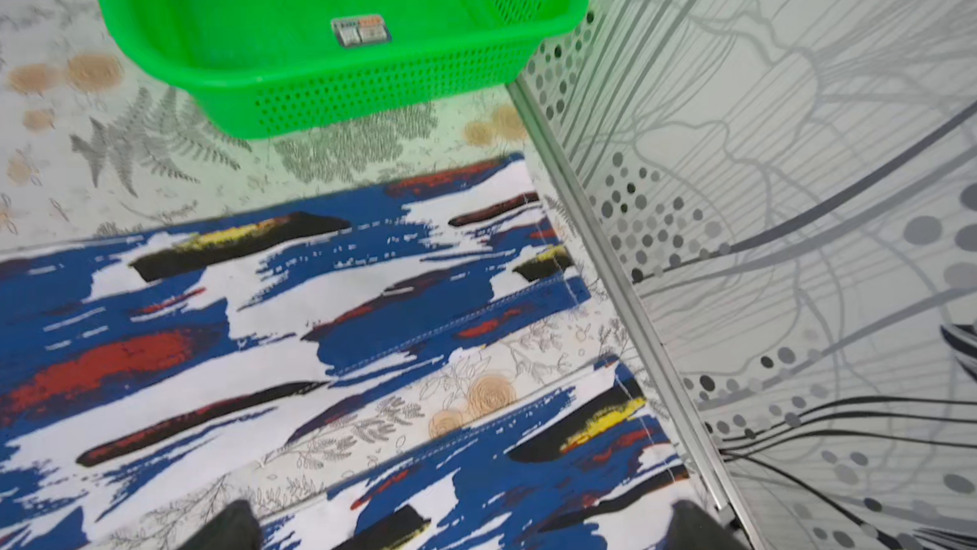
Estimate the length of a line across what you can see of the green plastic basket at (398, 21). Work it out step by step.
Real size: about 34.6 cm
Opposite edges: (106, 21), (579, 21)
Apparent size = 579 - 106 = 473 px
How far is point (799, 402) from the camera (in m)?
0.326
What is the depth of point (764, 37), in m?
0.288
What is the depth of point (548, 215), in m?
0.408
